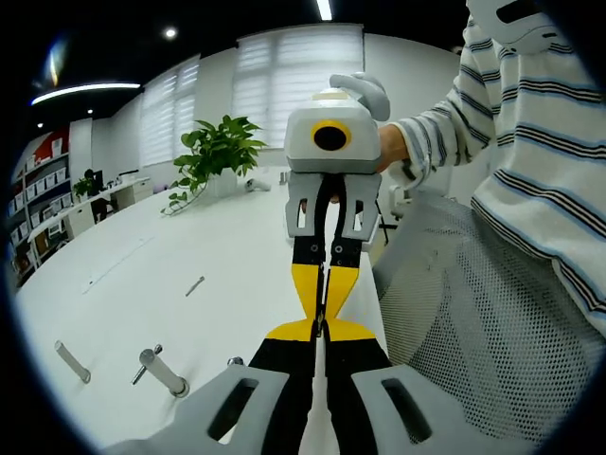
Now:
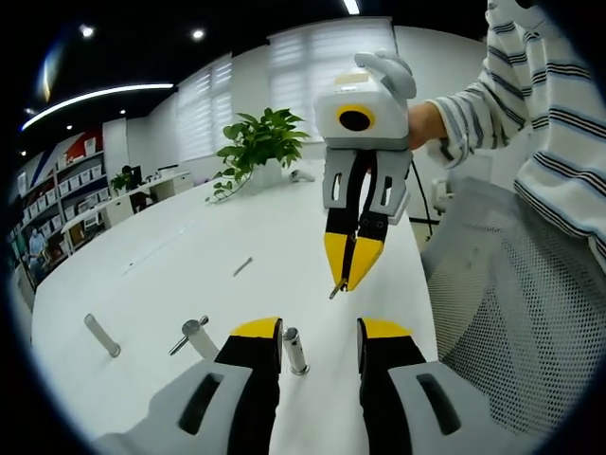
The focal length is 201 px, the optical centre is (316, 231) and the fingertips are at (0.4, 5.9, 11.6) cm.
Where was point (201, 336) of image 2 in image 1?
[158, 365]
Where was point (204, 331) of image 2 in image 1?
[160, 359]
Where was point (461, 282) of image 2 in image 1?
[414, 299]
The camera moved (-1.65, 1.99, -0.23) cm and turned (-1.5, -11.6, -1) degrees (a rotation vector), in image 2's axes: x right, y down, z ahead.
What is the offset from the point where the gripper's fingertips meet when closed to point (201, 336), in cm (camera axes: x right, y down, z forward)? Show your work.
Match in image 1: (158, 365)
Lens distortion: too large to triangulate
Depth ≈ 13.1 cm
Right of the camera ≈ -9.7 cm
Down from the camera ≈ 8.9 cm
From the fingertips = (right, down, depth) − fingertips = (-9.7, 8.9, 13.1) − (0.4, 5.9, 11.6) = (-10.1, 3.0, 1.5) cm
Between the fingers? no
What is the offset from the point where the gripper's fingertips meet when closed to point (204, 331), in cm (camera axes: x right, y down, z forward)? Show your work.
Match in image 1: (160, 359)
Lens distortion: too large to triangulate
Depth ≈ 13.8 cm
Right of the camera ≈ -9.8 cm
Down from the camera ≈ 8.6 cm
From the fingertips = (right, down, depth) − fingertips = (-9.8, 8.6, 13.8) − (0.4, 5.9, 11.6) = (-10.2, 2.7, 2.2) cm
Between the fingers? no
